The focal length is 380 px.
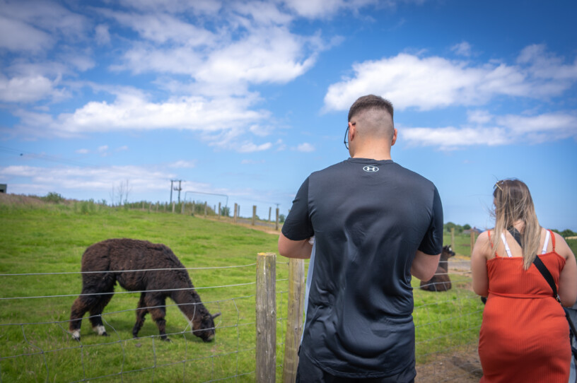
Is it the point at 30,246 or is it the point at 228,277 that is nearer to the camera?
the point at 228,277

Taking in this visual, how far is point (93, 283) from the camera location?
6.84 metres

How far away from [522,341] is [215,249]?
15067 millimetres

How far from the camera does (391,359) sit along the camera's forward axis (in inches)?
72.1

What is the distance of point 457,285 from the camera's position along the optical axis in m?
13.3

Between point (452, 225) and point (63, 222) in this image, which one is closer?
point (63, 222)

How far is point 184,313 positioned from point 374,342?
5916 mm

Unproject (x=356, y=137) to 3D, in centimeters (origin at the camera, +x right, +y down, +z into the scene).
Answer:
(37, -29, 209)

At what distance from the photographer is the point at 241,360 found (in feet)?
18.2

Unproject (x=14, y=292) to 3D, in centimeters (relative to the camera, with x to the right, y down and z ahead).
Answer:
(-646, 239, 905)

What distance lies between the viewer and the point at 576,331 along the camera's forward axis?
320cm

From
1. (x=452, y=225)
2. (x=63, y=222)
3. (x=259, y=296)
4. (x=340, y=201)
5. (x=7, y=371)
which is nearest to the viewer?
(x=340, y=201)

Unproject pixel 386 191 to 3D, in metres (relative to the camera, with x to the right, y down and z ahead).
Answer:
(0.46, 0.00, 1.81)

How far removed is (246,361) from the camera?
5.48 meters

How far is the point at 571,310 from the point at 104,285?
22.7ft

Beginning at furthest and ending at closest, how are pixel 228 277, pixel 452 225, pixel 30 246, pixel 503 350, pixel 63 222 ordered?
pixel 452 225
pixel 63 222
pixel 30 246
pixel 228 277
pixel 503 350

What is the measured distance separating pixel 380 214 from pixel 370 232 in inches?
3.8

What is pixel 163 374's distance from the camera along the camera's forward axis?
5.09 m

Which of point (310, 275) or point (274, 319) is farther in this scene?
point (274, 319)

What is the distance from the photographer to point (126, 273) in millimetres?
6867

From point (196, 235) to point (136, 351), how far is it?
43.8 ft

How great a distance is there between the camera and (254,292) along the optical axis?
10367 mm

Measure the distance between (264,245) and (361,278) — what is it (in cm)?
1810
